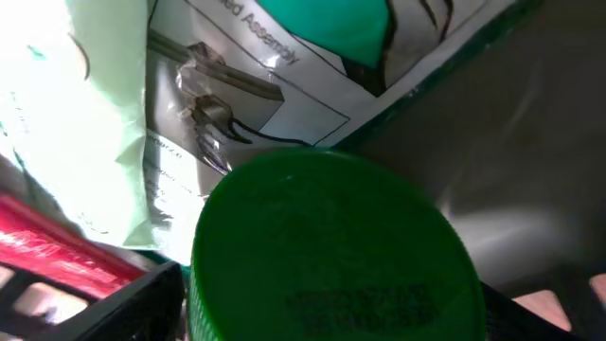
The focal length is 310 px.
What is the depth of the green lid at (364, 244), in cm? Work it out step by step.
Physical span ≈ 6.0 cm
Opposite edges: (194, 244), (461, 244)
Apparent span = 461 - 194 = 267 px
Depth = focal length × physical span / apparent span = 310 × 6.0 / 267 = 7.0 cm
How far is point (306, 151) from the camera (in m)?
0.08
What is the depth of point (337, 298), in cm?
6.2
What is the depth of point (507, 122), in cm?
7.8
